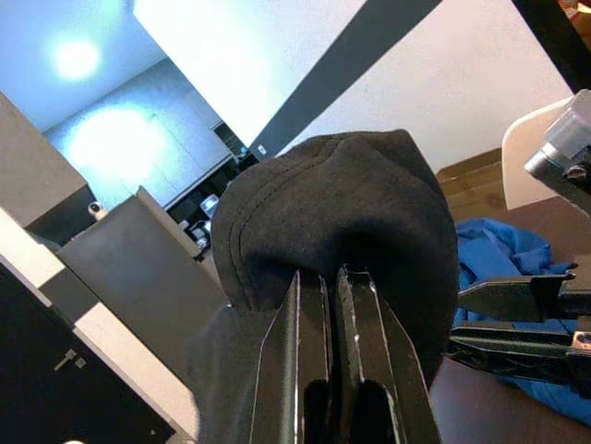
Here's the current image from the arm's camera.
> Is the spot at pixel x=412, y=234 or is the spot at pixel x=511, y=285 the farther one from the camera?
the spot at pixel x=511, y=285
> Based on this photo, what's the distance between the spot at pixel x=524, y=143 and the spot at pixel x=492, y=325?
around 68.7 centimeters
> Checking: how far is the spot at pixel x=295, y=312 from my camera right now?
around 8.1 centimeters
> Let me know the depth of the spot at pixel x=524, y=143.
around 73.8 centimeters
